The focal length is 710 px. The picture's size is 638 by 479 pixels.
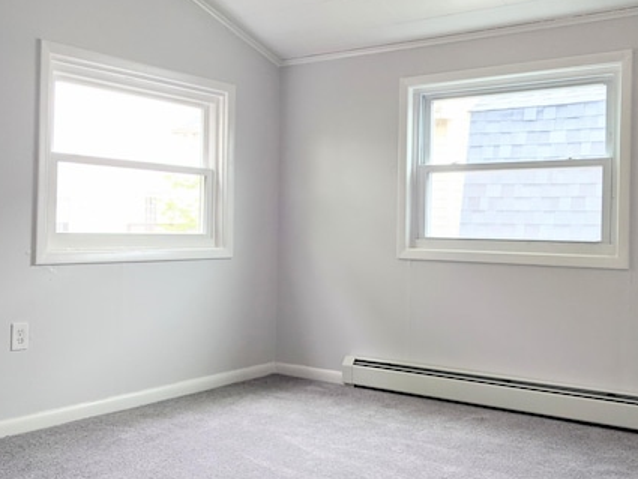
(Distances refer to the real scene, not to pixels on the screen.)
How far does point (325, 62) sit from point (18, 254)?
7.48 ft

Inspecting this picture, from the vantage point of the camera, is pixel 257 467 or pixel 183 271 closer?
pixel 257 467

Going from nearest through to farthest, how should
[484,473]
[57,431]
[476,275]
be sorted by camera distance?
[484,473] → [57,431] → [476,275]

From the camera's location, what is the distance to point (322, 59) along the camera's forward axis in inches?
183

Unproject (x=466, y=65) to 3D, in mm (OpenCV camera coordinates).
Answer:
(856, -1013, 4084)

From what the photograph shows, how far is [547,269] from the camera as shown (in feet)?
12.5

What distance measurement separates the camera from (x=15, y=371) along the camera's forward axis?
3.36 m

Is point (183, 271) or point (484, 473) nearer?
point (484, 473)

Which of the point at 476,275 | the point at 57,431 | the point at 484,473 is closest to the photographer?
the point at 484,473

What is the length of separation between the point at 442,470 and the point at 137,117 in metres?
2.48

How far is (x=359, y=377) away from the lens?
437 cm

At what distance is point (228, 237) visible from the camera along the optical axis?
446 cm

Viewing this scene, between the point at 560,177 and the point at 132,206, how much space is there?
2.37 meters

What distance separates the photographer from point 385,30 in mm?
4182

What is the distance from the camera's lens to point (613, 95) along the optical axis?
12.1ft

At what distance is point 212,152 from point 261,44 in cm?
83

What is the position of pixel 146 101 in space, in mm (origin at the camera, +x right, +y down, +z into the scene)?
(-980, -786, 4049)

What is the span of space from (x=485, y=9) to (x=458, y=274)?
1.48m

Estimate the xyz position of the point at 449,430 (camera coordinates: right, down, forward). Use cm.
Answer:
(64, 94, 350)

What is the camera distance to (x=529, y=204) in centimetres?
395

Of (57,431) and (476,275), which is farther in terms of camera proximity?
(476,275)

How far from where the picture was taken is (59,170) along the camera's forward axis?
362 cm

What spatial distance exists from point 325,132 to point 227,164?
27.0 inches
